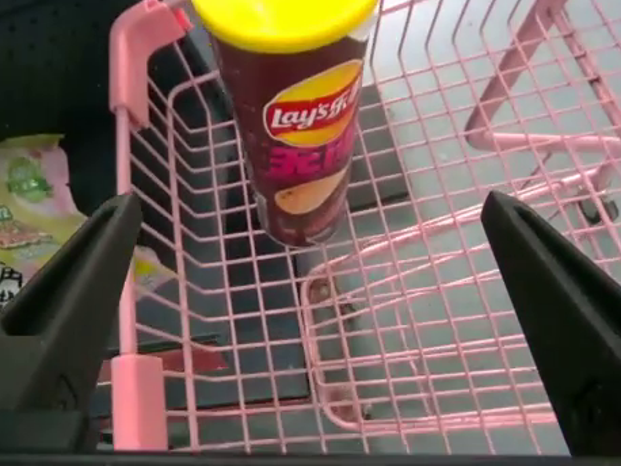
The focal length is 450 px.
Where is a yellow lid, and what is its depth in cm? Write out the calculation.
Position in the image: (269, 14)
Edge pixels: (199, 15), (369, 15)
Size in the image = 369 - 199 = 170 px
True size: about 5.8 cm
Distance from the camera = focal length * true size / size in the image = 450 * 5.8 / 170 = 15.4 cm
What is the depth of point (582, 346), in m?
0.079
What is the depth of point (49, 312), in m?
0.085
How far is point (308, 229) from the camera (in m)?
0.305
